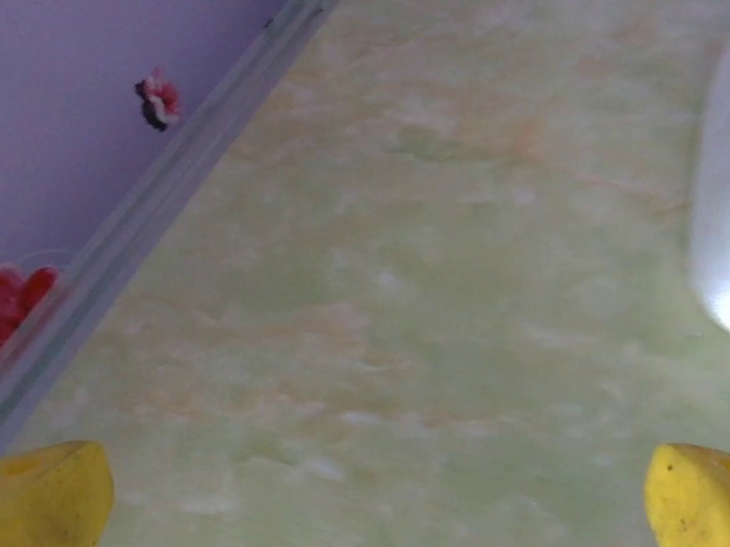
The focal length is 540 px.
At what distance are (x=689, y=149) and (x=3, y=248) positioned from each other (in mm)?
397

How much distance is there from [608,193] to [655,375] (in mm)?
104

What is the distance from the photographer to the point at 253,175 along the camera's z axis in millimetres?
326

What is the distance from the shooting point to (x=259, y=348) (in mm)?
258

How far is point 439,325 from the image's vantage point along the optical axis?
0.252 meters

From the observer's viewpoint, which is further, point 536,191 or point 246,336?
point 536,191

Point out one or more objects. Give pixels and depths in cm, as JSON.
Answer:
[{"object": "bare table", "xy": [413, 283], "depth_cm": 26.7}]

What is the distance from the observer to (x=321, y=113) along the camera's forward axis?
351mm

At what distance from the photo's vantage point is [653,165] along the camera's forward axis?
290mm

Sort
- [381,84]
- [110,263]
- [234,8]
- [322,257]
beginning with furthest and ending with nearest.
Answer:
[234,8] > [381,84] > [110,263] > [322,257]

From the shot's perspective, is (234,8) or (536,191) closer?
(536,191)

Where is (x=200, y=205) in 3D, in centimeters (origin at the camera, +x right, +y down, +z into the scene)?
(-9.7, -4.0, 31.7)

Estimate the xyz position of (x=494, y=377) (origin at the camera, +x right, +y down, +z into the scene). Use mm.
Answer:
(56, 45, 234)

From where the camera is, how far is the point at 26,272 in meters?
0.335

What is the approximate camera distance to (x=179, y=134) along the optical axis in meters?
0.402

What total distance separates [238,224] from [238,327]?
6.7 centimetres

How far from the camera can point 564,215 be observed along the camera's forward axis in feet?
0.916

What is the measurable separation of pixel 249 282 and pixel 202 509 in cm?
11.0
